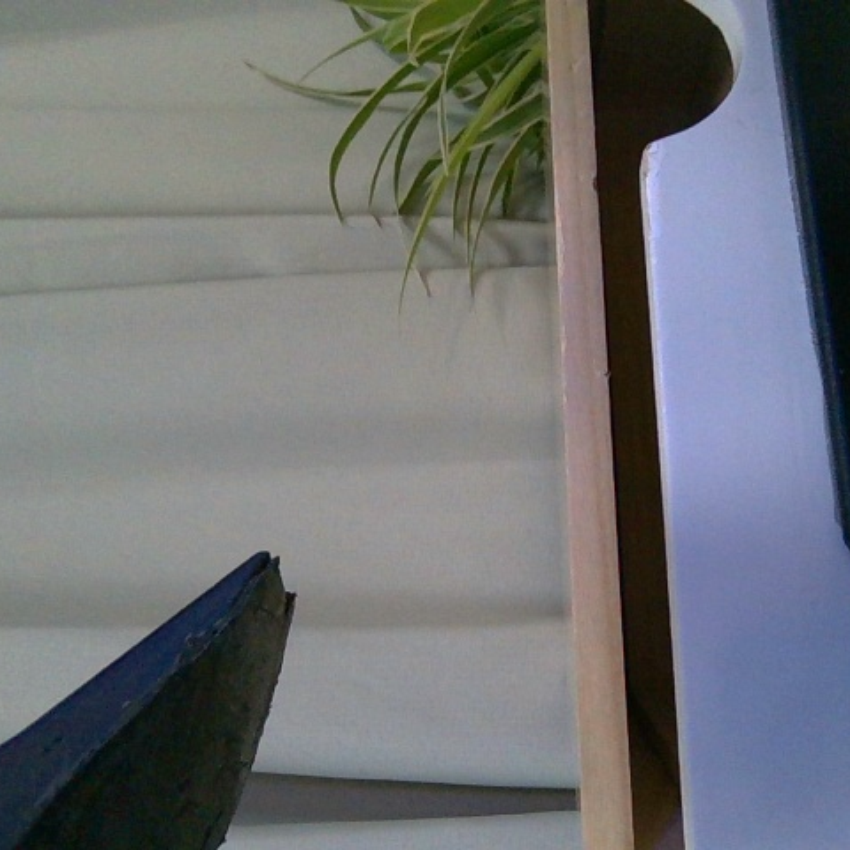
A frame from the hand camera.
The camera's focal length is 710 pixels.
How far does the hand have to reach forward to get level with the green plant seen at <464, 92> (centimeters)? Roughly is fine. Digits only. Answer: 44
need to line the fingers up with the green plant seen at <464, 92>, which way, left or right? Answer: left
